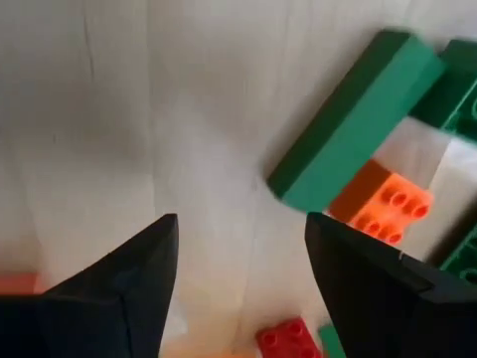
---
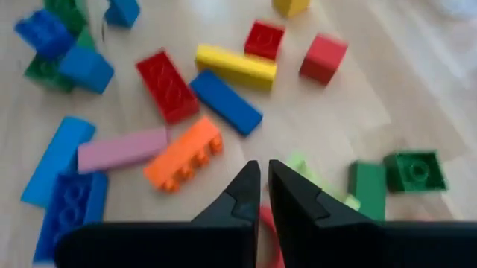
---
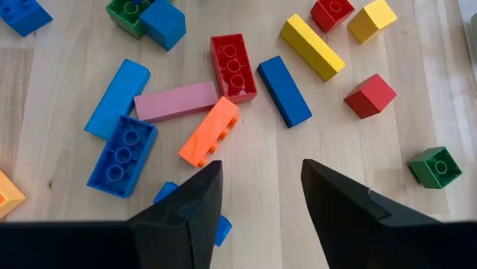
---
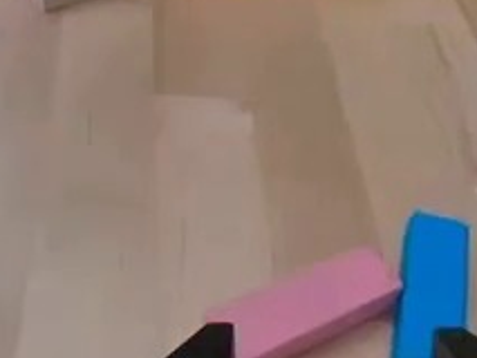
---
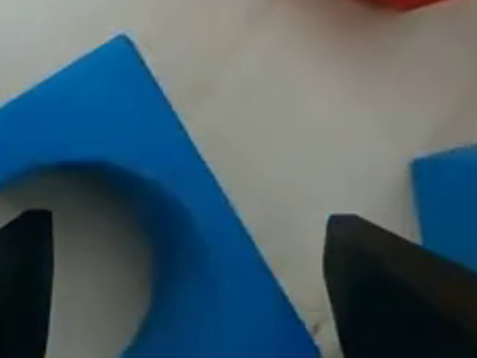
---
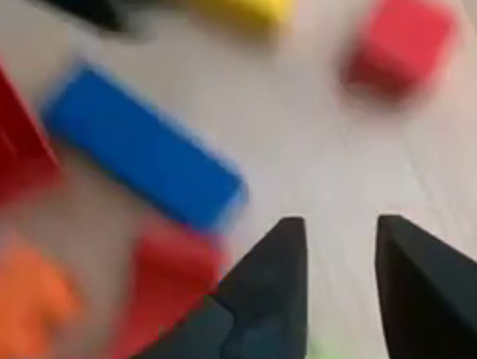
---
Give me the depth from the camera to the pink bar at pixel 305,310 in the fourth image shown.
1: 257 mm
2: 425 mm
1
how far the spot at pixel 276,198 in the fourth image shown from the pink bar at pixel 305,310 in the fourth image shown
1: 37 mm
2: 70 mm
2
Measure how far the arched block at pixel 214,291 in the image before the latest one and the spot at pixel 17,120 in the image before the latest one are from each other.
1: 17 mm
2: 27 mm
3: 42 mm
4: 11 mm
3
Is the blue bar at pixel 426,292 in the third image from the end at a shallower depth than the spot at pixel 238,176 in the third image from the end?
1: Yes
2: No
1
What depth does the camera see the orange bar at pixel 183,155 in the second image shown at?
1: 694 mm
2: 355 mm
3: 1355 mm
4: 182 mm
4
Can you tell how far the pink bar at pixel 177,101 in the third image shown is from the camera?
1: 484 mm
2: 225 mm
2
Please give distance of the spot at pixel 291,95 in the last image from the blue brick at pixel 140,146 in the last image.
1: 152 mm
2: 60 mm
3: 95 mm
2
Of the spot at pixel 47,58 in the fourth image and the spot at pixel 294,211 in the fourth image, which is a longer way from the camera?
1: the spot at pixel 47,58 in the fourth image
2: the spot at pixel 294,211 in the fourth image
1
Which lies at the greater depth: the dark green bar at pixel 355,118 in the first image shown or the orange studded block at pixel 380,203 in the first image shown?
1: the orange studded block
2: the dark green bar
1
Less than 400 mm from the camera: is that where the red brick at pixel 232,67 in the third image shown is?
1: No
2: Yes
2
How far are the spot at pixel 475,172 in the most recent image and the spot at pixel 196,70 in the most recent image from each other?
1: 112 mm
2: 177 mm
1
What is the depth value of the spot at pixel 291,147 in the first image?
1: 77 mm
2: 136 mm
2
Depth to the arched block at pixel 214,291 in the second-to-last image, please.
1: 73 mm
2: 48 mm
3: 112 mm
3
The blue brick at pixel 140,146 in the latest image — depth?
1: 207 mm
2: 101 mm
1
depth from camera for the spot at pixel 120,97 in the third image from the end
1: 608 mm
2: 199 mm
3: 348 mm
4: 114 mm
3
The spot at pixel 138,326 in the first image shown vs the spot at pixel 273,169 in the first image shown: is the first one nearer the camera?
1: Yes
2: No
1
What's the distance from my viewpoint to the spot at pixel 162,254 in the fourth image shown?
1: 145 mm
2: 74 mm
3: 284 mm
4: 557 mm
3
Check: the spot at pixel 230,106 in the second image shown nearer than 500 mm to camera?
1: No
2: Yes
2
